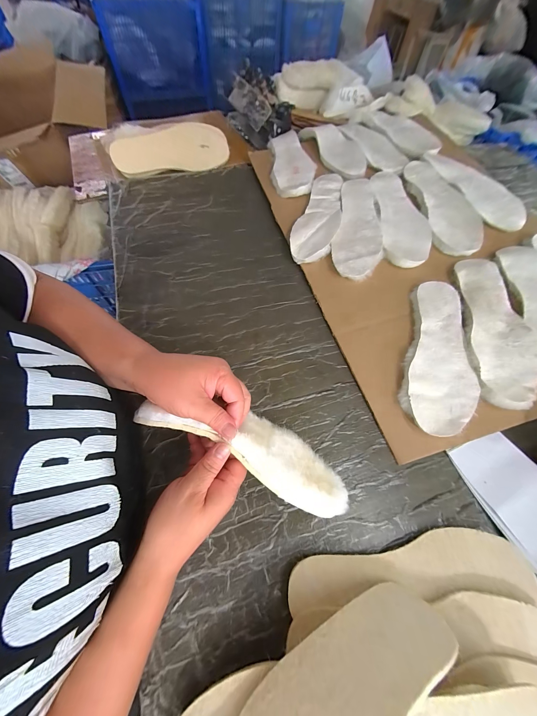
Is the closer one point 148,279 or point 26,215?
point 148,279

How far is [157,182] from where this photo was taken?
594 millimetres

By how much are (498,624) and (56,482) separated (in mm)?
422

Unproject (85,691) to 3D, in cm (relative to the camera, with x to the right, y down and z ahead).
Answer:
(-12.5, 22.9, 16.9)

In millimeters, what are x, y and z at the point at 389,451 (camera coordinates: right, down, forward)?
(171, 132, 349)

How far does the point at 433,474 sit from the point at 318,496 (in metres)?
0.19

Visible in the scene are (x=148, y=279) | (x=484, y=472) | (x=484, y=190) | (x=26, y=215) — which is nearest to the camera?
(x=484, y=472)

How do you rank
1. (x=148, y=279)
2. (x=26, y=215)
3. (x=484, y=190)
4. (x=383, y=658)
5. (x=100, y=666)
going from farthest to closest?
(x=26, y=215) → (x=484, y=190) → (x=148, y=279) → (x=383, y=658) → (x=100, y=666)

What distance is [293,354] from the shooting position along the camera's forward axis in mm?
412

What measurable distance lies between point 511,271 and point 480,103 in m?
0.93

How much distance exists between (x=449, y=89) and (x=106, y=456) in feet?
4.64

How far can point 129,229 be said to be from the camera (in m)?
0.52

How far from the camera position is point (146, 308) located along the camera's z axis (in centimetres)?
42.5

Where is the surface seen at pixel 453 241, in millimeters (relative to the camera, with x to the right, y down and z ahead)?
(360, -227, 480)

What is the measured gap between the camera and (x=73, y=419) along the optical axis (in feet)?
0.64

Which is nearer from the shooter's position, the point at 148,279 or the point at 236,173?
the point at 148,279

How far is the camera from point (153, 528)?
0.680ft

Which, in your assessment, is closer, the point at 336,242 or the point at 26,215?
the point at 336,242

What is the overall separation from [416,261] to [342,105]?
0.68 meters

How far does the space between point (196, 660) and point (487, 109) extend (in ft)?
5.27

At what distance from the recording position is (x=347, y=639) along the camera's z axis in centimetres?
20.9

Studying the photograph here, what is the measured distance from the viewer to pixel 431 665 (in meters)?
0.19

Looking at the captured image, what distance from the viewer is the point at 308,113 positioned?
2.432ft
